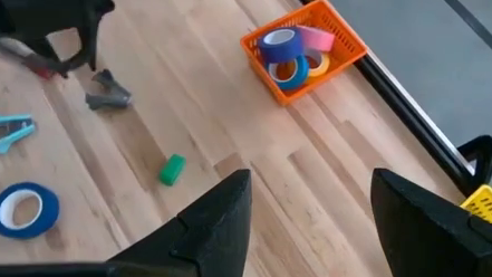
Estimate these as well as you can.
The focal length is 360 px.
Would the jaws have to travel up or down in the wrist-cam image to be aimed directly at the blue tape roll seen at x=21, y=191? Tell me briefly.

Needs to go down.

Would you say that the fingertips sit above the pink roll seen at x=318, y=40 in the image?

No.

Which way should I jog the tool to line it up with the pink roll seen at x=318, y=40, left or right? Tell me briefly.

Right, no doubt.

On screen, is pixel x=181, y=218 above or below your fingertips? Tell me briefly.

Pixel x=181, y=218 appears below the fingertips in the photo.

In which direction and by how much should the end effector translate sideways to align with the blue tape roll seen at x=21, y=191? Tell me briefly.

0.310 m to the left or so.

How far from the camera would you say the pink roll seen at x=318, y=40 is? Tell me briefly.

0.529 m, roughly.

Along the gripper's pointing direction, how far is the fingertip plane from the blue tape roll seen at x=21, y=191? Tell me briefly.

The blue tape roll seen at x=21, y=191 is 0.259 m ahead.

